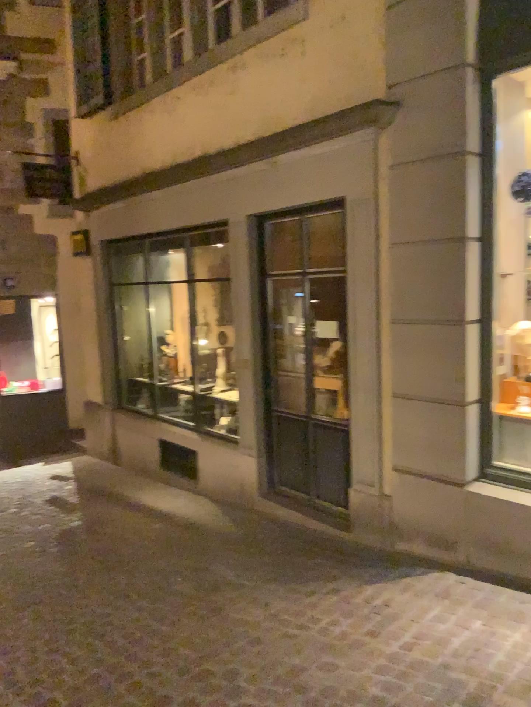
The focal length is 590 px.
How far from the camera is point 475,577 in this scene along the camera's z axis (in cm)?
341

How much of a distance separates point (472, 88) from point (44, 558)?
4.21m

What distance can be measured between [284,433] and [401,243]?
6.18 feet

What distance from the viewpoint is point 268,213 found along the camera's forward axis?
456cm

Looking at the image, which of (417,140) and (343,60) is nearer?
(417,140)

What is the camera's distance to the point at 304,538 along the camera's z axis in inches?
168

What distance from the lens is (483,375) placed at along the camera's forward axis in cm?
352

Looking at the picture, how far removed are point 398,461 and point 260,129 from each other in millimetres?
2672

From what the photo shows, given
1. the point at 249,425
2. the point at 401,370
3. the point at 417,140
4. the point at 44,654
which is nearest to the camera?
the point at 44,654

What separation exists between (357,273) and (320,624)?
2.13m

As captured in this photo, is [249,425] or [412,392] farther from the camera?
[249,425]

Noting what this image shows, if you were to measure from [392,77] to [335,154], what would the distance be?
23.4 inches

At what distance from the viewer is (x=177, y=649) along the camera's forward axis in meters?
2.96

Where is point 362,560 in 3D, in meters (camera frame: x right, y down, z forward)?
(0.63, 1.38, 3.79)

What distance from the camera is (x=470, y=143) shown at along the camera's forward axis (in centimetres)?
331

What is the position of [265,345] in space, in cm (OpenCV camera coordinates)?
(1, 0, 485)

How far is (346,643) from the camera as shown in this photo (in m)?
2.85

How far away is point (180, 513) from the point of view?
4.98m

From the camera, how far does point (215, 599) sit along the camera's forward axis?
3.44 m

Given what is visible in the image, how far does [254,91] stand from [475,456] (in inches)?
124

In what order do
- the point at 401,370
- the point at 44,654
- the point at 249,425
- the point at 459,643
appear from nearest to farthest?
the point at 459,643 < the point at 44,654 < the point at 401,370 < the point at 249,425

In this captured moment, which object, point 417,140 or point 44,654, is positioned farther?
point 417,140

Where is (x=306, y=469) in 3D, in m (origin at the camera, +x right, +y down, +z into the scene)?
(0.33, 0.97, 4.63)
